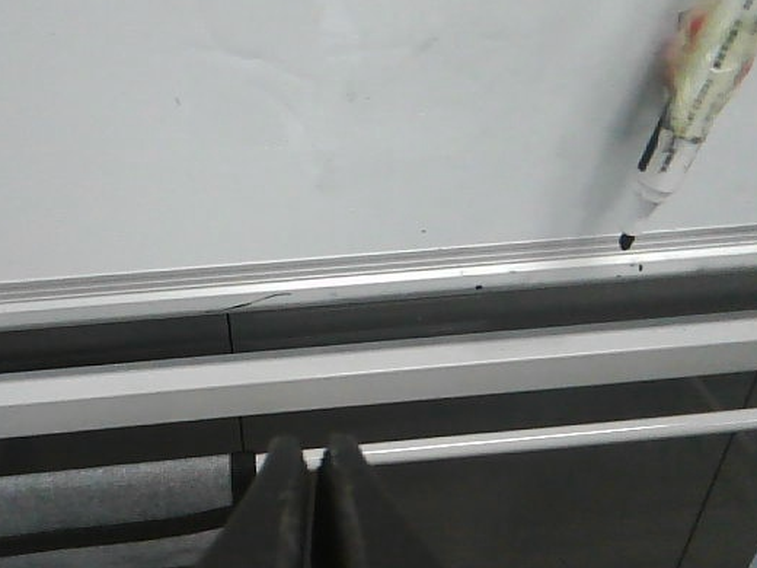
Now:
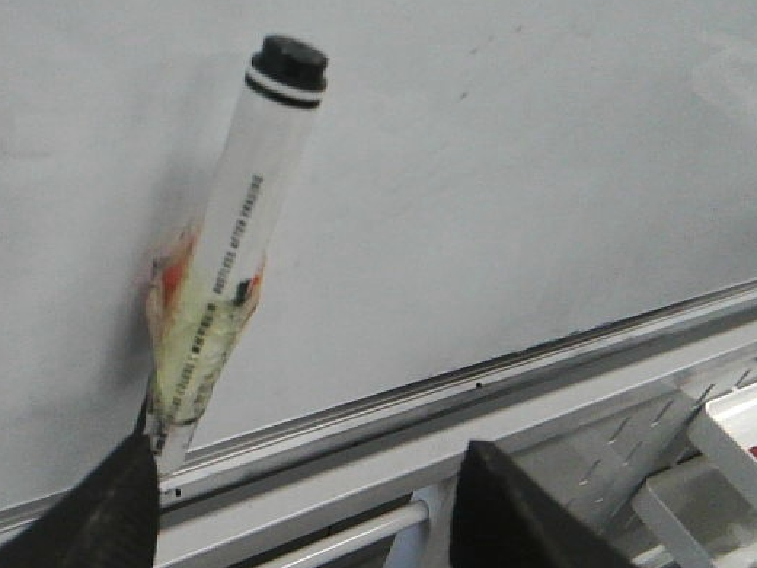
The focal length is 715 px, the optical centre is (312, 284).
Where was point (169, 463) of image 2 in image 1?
[671, 182]
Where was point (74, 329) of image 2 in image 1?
[605, 75]
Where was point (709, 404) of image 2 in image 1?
out of view
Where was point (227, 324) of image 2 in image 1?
[748, 42]
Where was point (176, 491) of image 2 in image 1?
[639, 265]
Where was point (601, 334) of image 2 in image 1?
out of view
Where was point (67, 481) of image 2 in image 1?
[562, 229]
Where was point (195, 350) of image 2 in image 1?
[717, 65]
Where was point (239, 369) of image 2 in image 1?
[716, 148]
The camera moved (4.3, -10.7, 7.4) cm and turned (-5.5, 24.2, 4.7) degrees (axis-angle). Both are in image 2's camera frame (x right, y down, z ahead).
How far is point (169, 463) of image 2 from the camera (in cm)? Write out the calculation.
In image 1: (671, 182)
Lens distortion: small
Corrected for the turn = (671, 182) rotated by (5.5, -24.2, -4.7) degrees = (335, 110)
Disparity in y = 110 - 463 = -353 px
Pixels from centre = 110 - 284 = -174 px
Depth = (focal length · move down - pixels from centre · move ahead) / disparity = (715 · (-10.7) - (-174) · 7.4) / (-353) = (-7650.5 - (-1287.6)) / (-353) = -6362.9 / (-353) = 18.0 cm
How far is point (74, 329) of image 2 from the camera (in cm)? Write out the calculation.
In image 1: (605, 75)
Lens distortion: small
Corrected for the turn = (605, 75) rotated by (5.5, -24.2, -4.7) degrees = (272, 5)
Disparity in y = 5 - 329 = -324 px
Pixels from centre = 5 - 284 = -279 px
Depth = (focal length · move down - pixels from centre · move ahead) / disparity = (715 · (-10.7) - (-279) · 7.4) / (-324) = (-7650.5 - (-2064.6)) / (-324) = -5585.9 / (-324) = 17.2 cm
